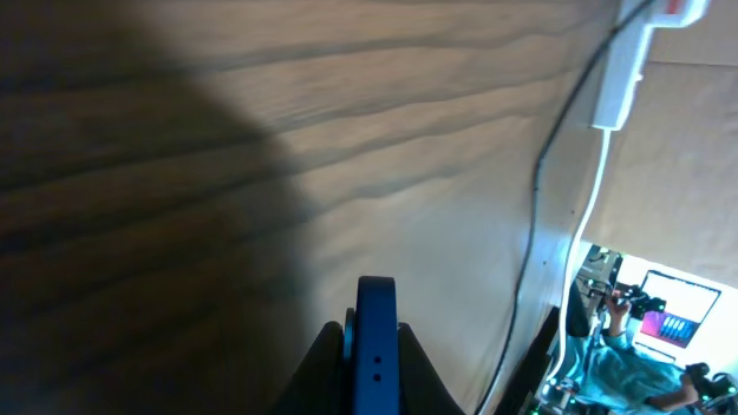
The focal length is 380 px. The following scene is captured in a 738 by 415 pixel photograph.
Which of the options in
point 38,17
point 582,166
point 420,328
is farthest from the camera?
point 582,166

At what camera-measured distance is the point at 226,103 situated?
0.075 m

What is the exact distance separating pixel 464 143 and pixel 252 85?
10.9cm

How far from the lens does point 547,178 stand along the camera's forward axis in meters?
0.308

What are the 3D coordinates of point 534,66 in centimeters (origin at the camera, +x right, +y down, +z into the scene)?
(9.2, -7.8, 21.1)

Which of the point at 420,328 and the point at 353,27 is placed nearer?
the point at 353,27

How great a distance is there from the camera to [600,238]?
0.860 metres

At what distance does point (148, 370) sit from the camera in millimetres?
78

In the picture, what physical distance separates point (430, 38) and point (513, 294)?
26.5 cm

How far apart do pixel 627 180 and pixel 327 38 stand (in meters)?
0.873

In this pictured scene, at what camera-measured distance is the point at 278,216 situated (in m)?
0.094

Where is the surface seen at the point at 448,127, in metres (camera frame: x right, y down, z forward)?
(0.031, -0.031, 0.151)

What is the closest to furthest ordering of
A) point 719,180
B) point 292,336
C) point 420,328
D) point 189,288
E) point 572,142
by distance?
point 189,288
point 292,336
point 420,328
point 572,142
point 719,180

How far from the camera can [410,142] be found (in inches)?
5.21

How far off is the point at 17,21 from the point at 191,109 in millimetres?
25

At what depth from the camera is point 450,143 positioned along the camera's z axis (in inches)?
6.15

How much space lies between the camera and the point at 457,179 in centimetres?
17.2

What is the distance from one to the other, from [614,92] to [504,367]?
11.75 inches

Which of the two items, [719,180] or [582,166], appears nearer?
[582,166]

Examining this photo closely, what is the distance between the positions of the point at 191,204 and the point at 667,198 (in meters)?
0.914

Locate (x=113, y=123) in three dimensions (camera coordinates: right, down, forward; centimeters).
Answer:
(-4.1, -1.4, 6.1)

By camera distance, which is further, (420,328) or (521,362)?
(521,362)

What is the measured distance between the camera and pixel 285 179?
0.304 ft
